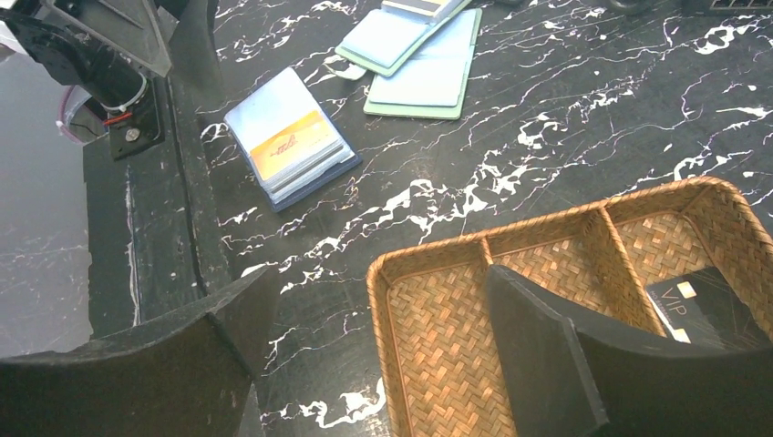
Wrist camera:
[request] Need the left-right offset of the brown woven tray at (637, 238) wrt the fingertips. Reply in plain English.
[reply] It's 21 cm to the right.
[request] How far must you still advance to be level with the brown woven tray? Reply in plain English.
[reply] 11 cm in the pointing direction.
